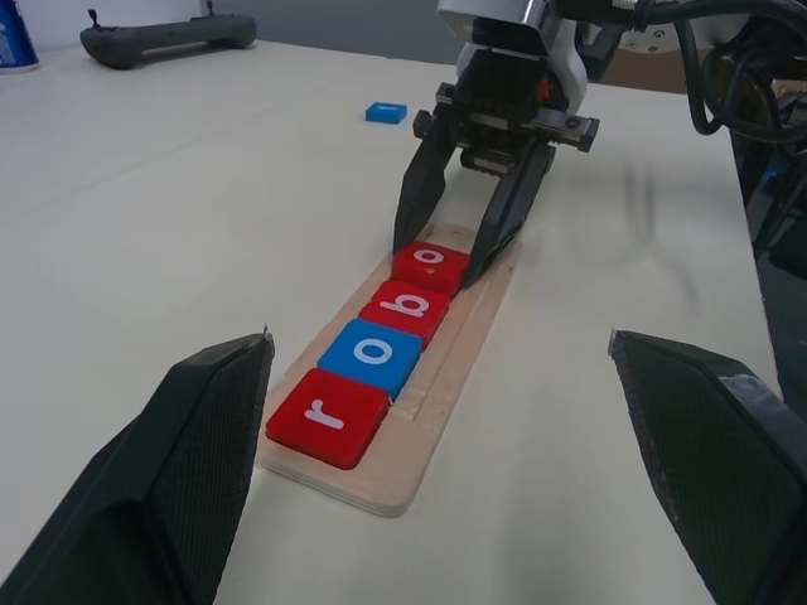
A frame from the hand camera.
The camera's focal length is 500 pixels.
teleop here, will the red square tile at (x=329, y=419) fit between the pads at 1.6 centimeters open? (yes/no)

No

